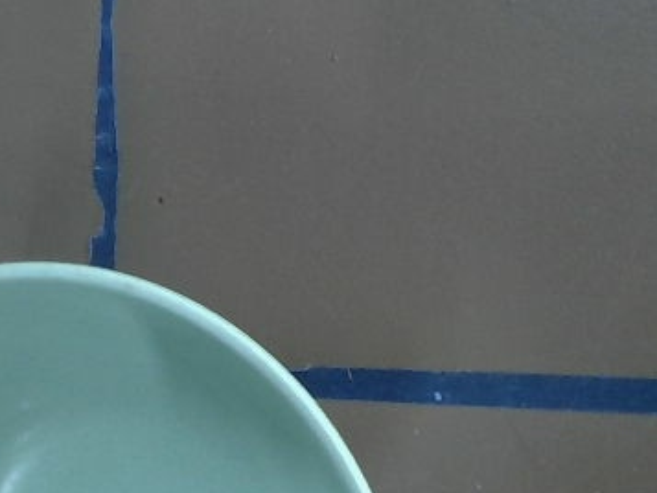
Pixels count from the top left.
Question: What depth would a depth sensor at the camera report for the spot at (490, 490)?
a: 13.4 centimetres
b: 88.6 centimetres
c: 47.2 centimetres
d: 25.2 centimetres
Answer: d

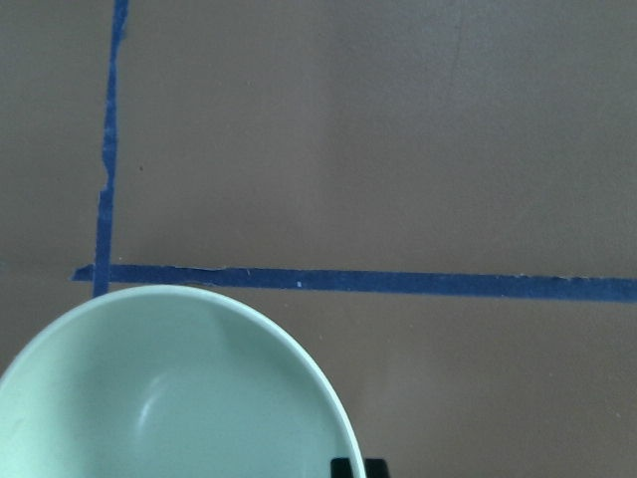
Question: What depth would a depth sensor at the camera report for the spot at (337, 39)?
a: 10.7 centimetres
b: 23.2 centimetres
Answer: b

